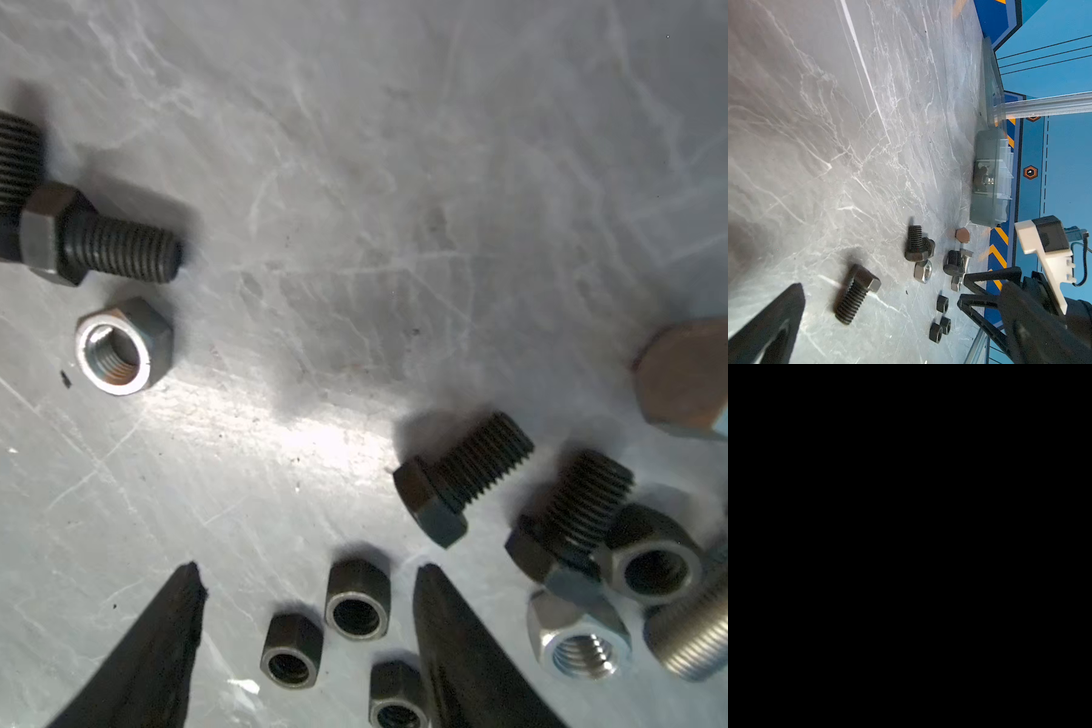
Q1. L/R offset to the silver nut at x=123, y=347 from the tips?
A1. 52 millimetres left

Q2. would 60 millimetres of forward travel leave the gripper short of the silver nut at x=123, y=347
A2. no

